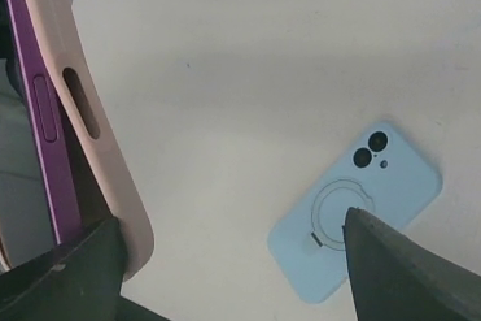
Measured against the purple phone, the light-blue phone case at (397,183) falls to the right in the image.
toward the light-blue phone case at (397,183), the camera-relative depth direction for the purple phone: farther
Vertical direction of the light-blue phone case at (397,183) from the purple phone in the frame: down
